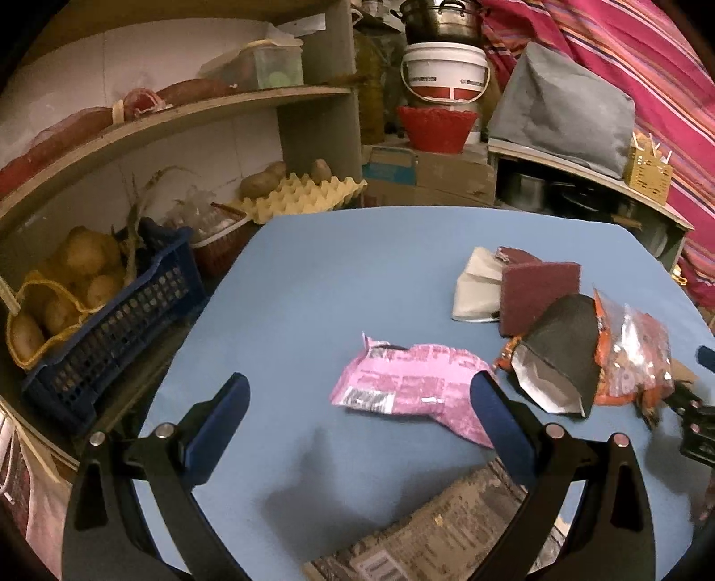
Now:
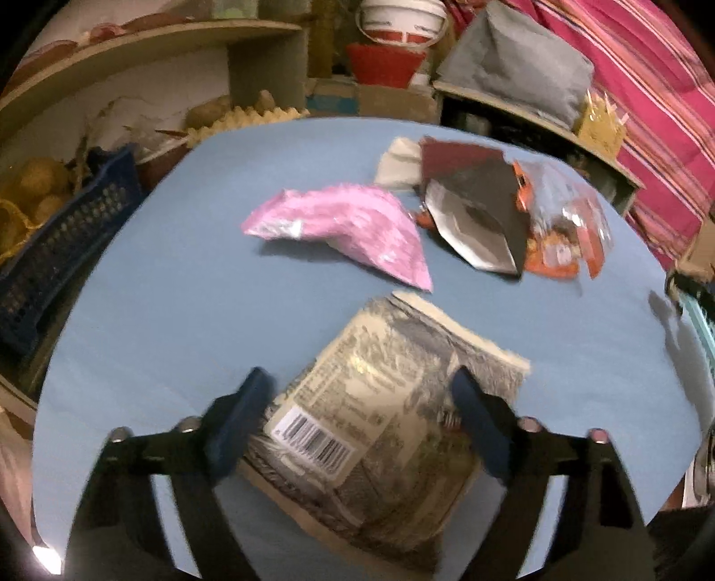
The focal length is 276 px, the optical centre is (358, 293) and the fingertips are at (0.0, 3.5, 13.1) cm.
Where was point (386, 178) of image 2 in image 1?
[466, 308]
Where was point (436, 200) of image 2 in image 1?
[520, 358]
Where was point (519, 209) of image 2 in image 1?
[596, 361]
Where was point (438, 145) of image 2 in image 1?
[519, 270]
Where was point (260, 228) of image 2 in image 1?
[349, 398]
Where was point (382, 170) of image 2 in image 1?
[461, 297]
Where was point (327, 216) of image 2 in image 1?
[419, 393]
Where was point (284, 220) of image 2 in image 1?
[373, 389]
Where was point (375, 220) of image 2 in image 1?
[465, 396]
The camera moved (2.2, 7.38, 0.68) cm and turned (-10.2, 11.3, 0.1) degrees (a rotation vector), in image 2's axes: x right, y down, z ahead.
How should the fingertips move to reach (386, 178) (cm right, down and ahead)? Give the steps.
Same point in image 1: (466, 308)
Lens distortion: too large to triangulate
Depth ~ 23.4 cm
Right of the camera ~ 2.6 cm
Down from the camera ~ -10.4 cm
Offset = (right, down, depth) - fingertips = (2.6, -10.4, 23.4) - (0.0, 3.5, 13.1) = (2.6, -13.9, 10.3) cm
Would closing now pinch that exact spot? no
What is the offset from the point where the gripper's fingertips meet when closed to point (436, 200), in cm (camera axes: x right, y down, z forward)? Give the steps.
Same point in image 1: (520, 358)
Lens distortion: too large to triangulate
Depth ~ 17.2 cm
Right of the camera ~ 5.2 cm
Down from the camera ~ -6.2 cm
Offset = (right, down, depth) - fingertips = (5.2, -6.2, 17.2) - (0.0, 3.5, 13.1) = (5.2, -9.7, 4.1) cm
Would closing now pinch that exact spot? no
